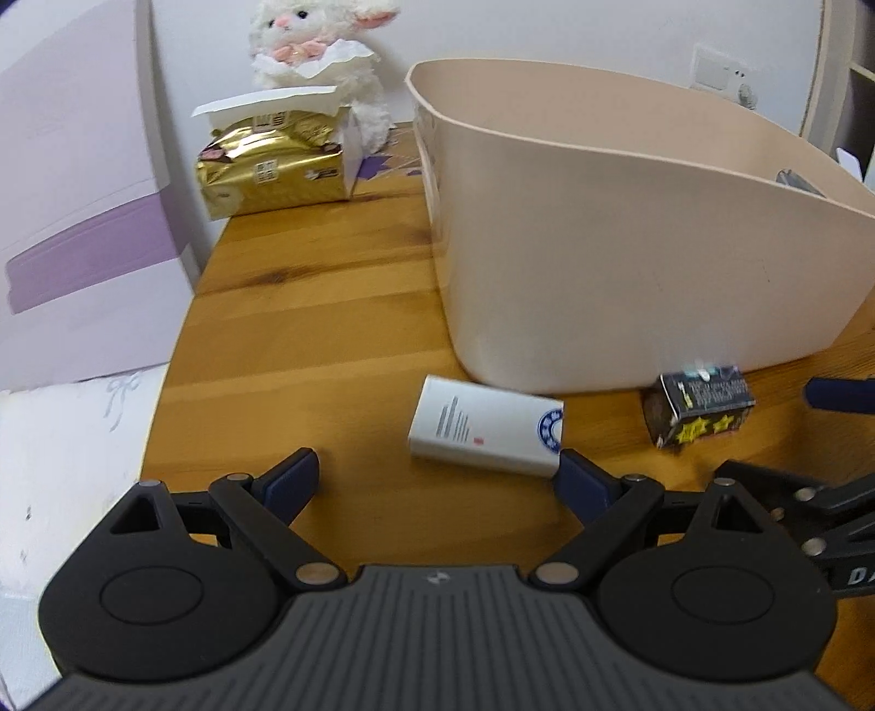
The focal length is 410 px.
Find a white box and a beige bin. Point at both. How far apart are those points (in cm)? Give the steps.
White box: pixel (463, 423), depth ~ 15.7 cm
Beige bin: pixel (618, 233), depth ~ 10.4 cm
Offset across the image ~ 7.3 cm
Depth offset = 15.7 - 10.4 = 5.3 cm
Distance = sqrt(offset across the image**2 + depth offset**2) = sqrt(7.3**2 + 5.3**2) = 9.0 cm
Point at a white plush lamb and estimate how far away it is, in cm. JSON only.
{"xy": [302, 42], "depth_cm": 29.8}
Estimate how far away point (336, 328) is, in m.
0.216
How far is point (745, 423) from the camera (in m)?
0.166
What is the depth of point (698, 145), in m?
0.262
